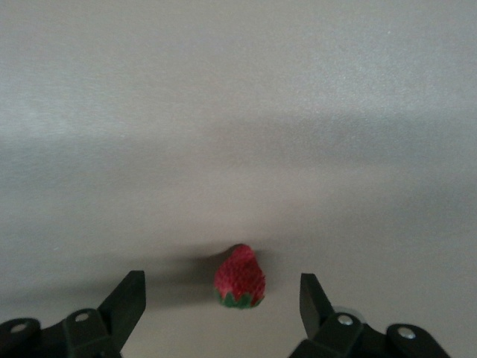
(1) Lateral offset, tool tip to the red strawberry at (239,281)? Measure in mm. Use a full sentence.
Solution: The left/right gap between the gripper fingers and the red strawberry at (239,281) measures 10 mm to the right.
